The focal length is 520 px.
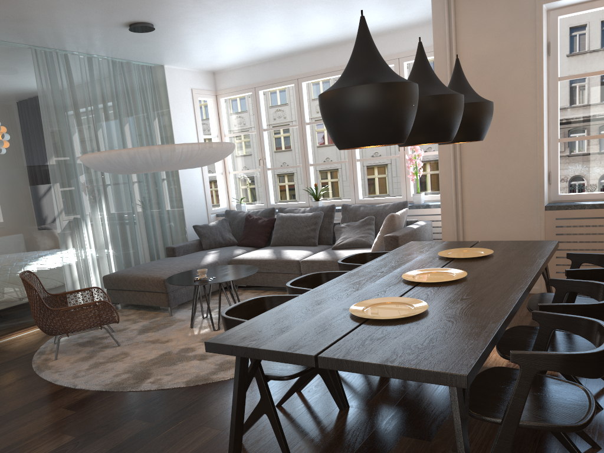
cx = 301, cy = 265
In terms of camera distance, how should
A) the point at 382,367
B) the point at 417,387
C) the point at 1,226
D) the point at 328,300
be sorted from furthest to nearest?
the point at 1,226
the point at 417,387
the point at 328,300
the point at 382,367

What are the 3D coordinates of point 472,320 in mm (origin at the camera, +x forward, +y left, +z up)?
(2124, -695, -223)

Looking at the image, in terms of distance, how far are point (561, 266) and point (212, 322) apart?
3.16 m

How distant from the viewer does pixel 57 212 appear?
214 inches

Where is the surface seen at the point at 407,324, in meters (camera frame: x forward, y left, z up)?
(2.15, -0.43, -0.24)

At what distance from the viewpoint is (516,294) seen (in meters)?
2.43

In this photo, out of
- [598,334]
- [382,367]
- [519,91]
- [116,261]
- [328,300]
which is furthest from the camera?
[116,261]

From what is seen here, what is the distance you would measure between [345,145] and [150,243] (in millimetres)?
4846

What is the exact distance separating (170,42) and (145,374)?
3674 mm

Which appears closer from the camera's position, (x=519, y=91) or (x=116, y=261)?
(x=519, y=91)

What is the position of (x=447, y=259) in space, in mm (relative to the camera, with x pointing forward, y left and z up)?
(3396, -951, 42)

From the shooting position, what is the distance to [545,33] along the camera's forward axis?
177 inches

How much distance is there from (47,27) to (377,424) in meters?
4.42

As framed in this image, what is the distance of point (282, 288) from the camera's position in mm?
5990

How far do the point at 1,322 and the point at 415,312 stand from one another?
4310 mm

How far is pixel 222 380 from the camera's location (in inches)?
138

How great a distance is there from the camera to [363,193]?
63.7m

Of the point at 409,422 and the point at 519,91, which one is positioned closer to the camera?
the point at 409,422

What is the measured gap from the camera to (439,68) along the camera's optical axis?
16.0ft

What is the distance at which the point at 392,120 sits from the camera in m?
2.02

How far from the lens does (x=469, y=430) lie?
2.58 metres

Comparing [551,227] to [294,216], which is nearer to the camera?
[551,227]

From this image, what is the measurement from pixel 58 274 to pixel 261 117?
11.0ft
